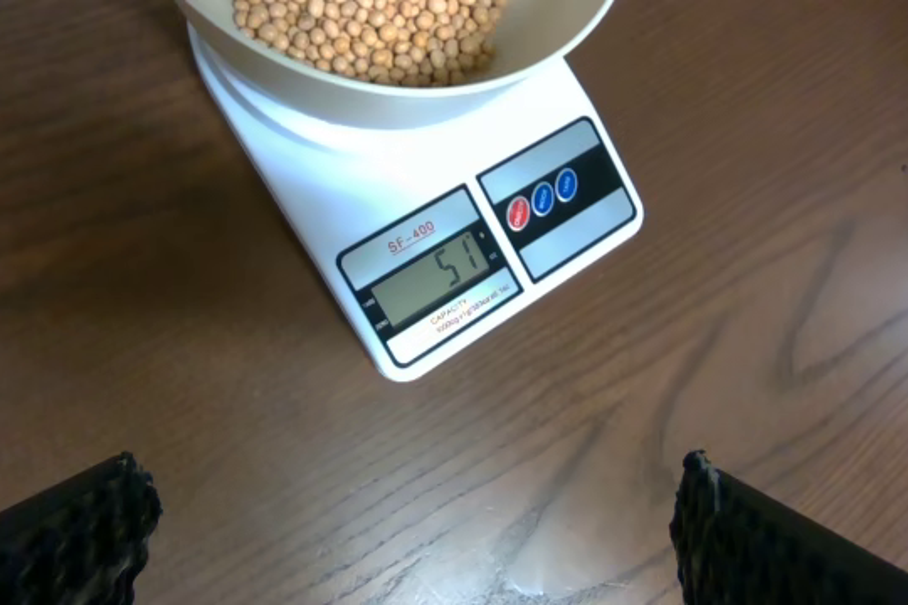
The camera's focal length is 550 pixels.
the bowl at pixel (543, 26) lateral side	Right
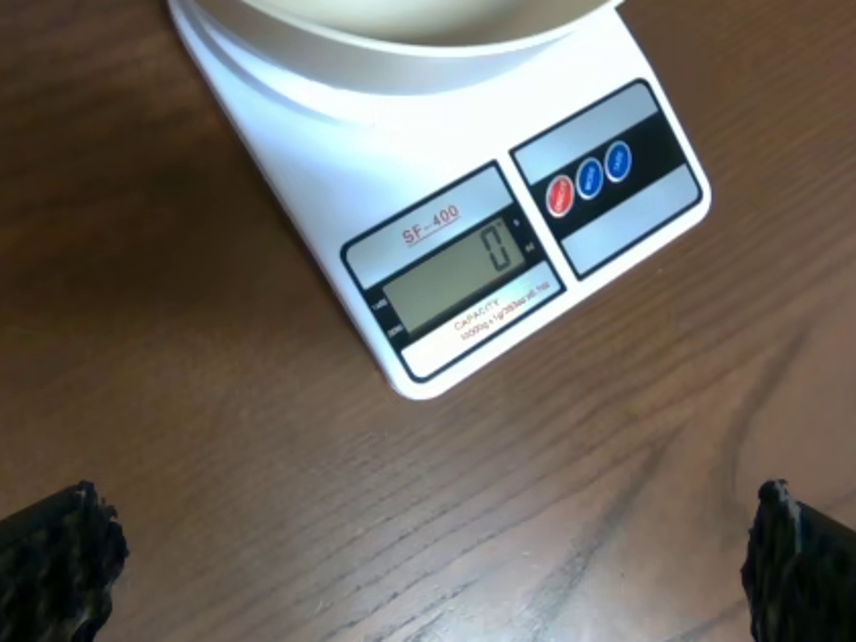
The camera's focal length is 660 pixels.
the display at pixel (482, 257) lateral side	Right
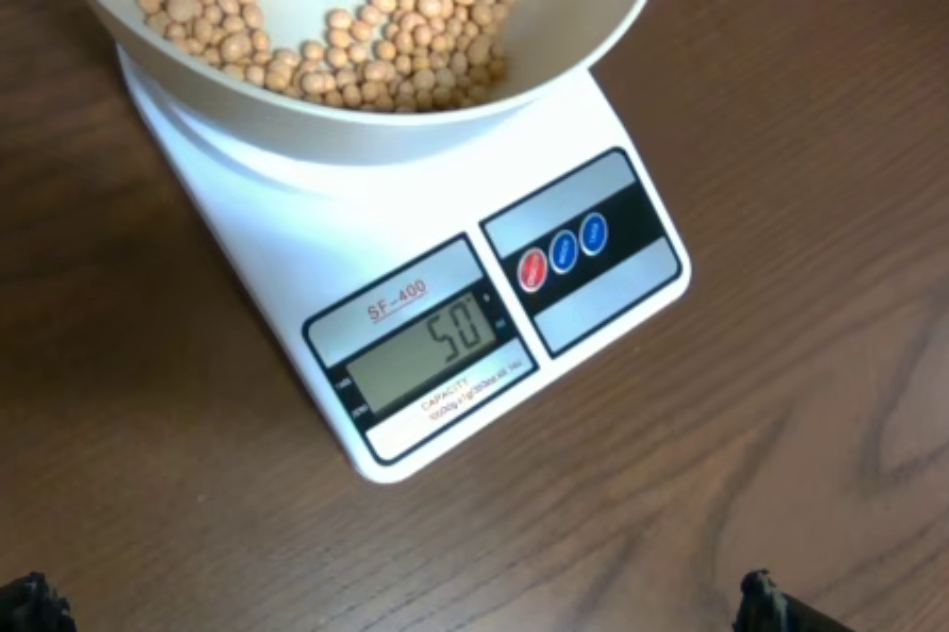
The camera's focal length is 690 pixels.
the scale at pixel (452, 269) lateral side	Right
